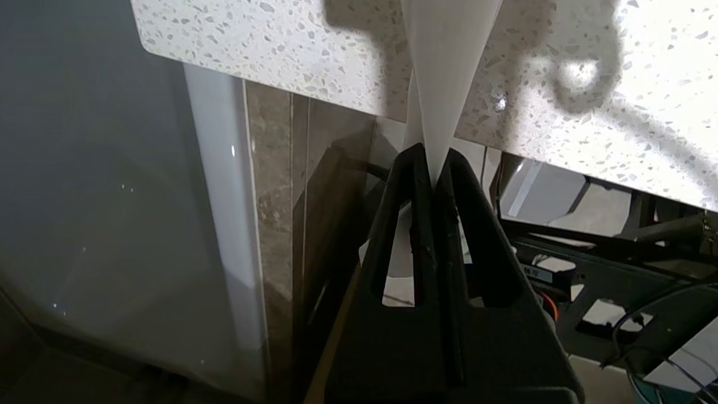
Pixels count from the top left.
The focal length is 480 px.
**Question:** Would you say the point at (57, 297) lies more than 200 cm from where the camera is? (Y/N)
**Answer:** N

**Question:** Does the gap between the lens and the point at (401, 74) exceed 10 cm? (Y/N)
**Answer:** Y

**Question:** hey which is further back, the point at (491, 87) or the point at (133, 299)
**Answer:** point at (133, 299)

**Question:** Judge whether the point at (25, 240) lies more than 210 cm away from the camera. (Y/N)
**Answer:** N

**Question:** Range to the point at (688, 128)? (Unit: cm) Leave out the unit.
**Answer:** 19.9

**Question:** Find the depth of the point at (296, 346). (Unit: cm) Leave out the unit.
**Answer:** 110.6

